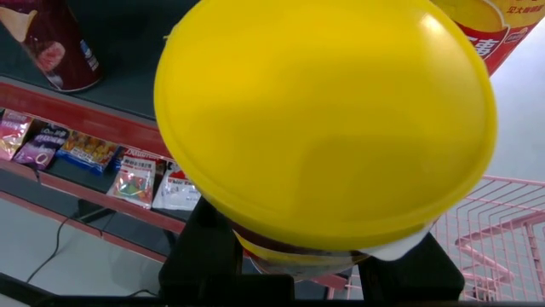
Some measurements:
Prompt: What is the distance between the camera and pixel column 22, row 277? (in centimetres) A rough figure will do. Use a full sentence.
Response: Relative to the camera, pixel column 22, row 277 sits at a depth of 112 centimetres.

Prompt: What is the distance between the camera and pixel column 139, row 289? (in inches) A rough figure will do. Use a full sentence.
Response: Pixel column 139, row 289 has a depth from the camera of 43 inches.

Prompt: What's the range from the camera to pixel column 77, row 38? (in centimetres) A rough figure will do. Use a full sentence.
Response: Pixel column 77, row 38 appears at a camera distance of 31 centimetres.

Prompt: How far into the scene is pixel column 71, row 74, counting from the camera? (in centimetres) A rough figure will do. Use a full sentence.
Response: From the viewpoint of this photo, pixel column 71, row 74 is 33 centimetres away.

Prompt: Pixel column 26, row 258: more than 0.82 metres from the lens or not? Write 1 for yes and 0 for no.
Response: 1

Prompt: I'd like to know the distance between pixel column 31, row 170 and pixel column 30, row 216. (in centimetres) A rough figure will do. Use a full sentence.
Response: A string stretched from pixel column 31, row 170 to pixel column 30, row 216 would measure 63 centimetres.

